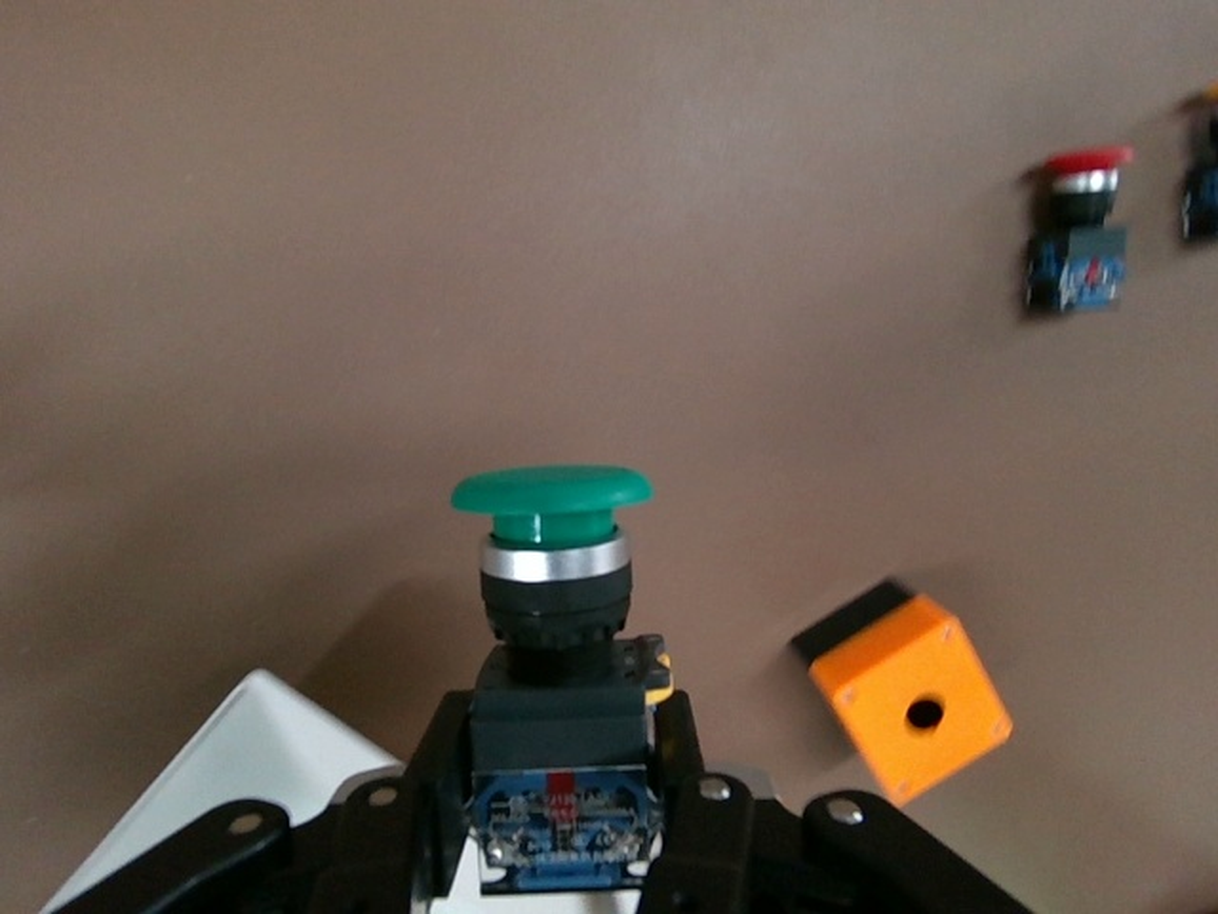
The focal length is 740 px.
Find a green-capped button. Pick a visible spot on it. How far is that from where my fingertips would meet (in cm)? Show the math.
Where the fingertips would meet: at (564, 728), depth ≈ 16.4 cm
Green-capped button: at (543, 505), depth ≈ 13.5 cm
Forward = object depth - fingertip depth = 13.5 - 16.4 = -2.9 cm
Right of the fingertips ≈ -0.2 cm
Down from the fingertips ≈ -5.1 cm
Total distance = √(forward² + right² + down²) = √((-2.9)² + (-0.2)² + (-5.1)²) = 5.9 cm
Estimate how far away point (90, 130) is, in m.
0.326
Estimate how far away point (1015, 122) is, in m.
0.378
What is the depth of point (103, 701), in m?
0.377
